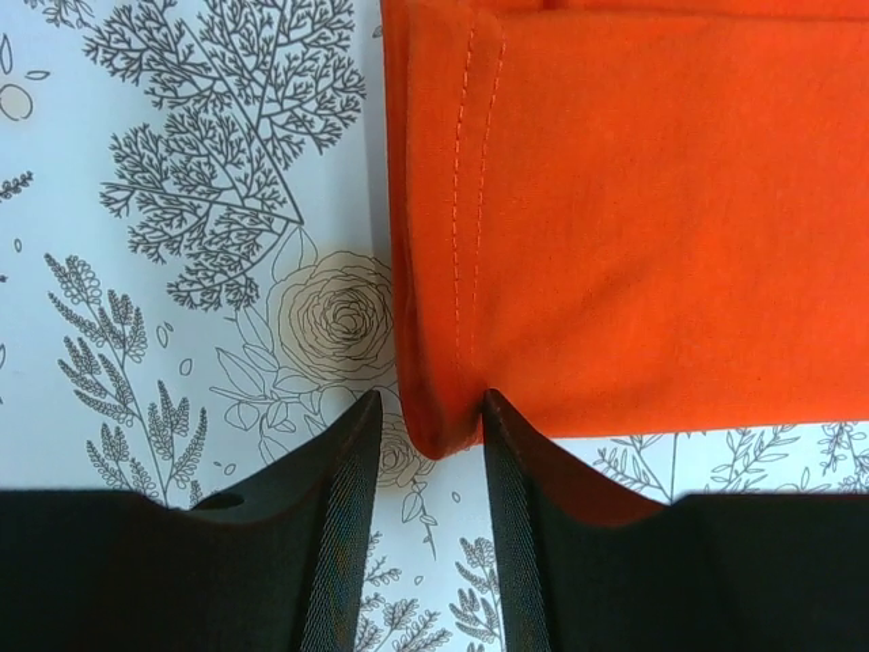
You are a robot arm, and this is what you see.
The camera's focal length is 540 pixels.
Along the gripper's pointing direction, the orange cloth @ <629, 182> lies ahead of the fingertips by 3 centimetres.
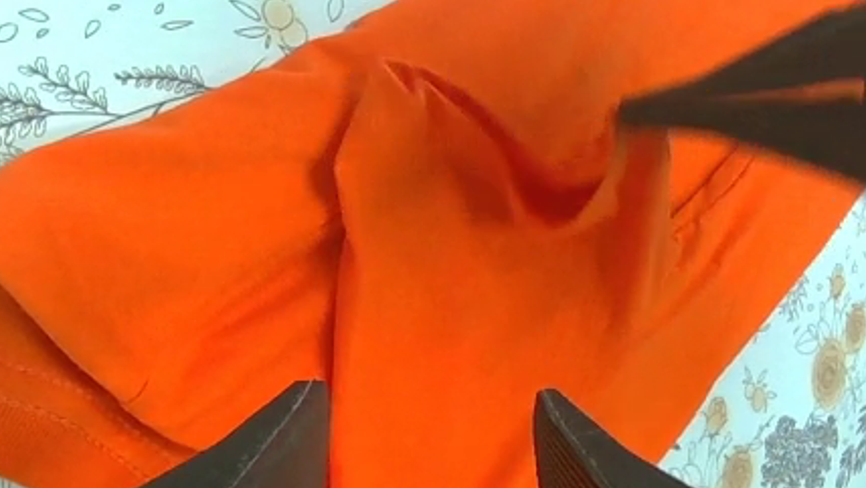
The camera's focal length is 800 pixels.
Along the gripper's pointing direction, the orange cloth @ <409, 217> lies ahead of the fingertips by 11 centimetres.
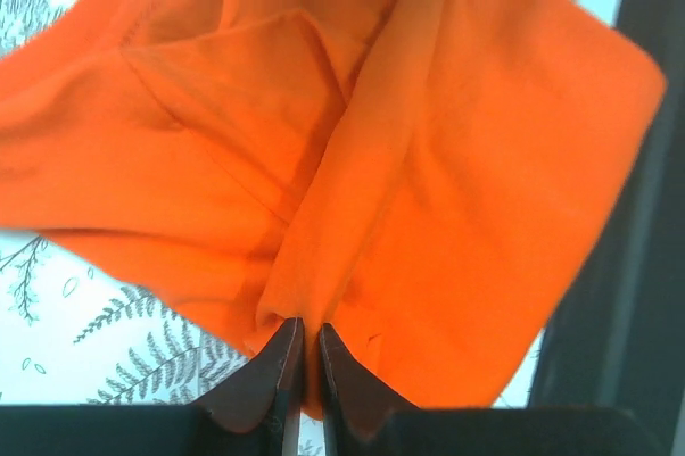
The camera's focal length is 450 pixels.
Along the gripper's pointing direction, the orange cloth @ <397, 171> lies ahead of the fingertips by 7 centimetres.
